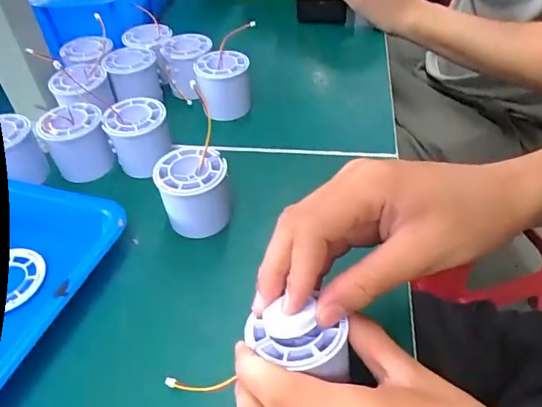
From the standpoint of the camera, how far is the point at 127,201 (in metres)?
0.401

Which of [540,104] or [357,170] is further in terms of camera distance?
[540,104]

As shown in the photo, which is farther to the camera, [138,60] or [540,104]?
[540,104]

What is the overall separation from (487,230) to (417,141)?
20.25 inches

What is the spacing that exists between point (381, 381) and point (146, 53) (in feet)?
1.300

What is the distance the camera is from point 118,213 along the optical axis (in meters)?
0.358

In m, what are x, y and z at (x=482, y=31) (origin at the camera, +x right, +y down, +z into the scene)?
(0.264, -0.216, 0.578)

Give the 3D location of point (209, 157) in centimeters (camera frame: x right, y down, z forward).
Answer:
(-4.7, -3.6, 35.8)

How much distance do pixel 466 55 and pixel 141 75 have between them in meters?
0.404

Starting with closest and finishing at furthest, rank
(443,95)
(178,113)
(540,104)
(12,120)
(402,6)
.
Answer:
(12,120) < (178,113) < (402,6) < (540,104) < (443,95)

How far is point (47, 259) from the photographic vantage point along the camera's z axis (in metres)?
0.350

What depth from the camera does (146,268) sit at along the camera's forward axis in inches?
13.95

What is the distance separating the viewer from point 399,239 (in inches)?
9.12

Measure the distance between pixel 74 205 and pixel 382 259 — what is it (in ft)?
0.846

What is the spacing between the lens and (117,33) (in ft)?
1.653

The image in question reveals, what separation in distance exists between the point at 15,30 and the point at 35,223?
183mm

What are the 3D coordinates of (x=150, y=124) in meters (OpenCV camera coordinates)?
(-0.103, -0.067, 0.395)

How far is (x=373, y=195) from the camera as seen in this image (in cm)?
23.2

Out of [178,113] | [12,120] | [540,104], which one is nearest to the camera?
[12,120]

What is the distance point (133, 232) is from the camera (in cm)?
37.3

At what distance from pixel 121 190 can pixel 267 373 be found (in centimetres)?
25.4

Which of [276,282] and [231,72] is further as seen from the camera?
[231,72]

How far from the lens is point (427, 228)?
0.760 ft
